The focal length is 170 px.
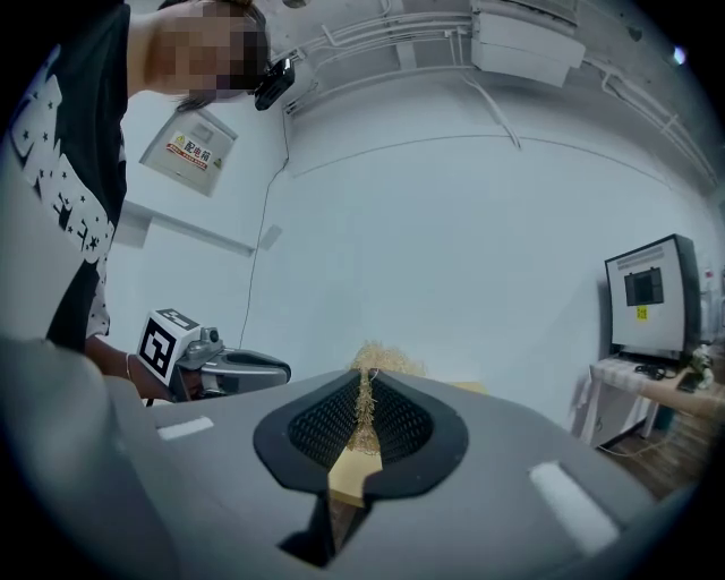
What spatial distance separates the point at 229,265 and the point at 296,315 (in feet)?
1.785

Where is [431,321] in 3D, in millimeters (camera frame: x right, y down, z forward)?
(313, 167, 768)

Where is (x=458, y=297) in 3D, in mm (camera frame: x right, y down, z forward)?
(437, 54, 740)

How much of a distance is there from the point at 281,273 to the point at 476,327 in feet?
3.953

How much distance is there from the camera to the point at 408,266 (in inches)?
32.96

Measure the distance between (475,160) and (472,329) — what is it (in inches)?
37.81

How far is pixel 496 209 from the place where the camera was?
2.339 ft

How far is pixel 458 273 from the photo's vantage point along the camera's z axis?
75.3 centimetres

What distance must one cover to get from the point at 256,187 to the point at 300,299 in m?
0.919

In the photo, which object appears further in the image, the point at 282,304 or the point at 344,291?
the point at 282,304

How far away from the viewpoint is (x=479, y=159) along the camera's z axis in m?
0.759

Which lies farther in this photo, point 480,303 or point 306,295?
point 306,295

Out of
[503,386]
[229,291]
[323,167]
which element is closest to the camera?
[503,386]

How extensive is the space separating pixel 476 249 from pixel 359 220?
2.138 feet

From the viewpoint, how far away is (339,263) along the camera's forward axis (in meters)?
0.968

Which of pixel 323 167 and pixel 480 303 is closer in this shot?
pixel 480 303

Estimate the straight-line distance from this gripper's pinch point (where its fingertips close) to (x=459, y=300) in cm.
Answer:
77.3

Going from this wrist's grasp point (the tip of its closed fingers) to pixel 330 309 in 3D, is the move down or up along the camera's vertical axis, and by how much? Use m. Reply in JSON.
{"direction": "down", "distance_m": 0.083}

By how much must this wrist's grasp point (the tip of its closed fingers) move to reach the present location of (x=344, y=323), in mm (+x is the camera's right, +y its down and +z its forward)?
(-101, 151, 798)

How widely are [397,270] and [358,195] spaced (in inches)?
21.41

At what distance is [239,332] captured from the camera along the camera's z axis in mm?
944

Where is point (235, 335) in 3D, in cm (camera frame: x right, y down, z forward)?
(-83.3, 32.1, 91.5)

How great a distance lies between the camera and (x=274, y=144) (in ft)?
3.749

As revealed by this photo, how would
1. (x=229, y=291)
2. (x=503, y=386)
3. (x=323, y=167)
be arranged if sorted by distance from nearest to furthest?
(x=503, y=386) → (x=229, y=291) → (x=323, y=167)

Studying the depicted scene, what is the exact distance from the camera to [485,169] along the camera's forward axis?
2.445ft

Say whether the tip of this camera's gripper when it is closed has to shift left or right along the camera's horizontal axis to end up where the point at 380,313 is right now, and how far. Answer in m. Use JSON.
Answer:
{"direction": "right", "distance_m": 0.083}

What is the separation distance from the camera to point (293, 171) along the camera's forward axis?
1.232 meters
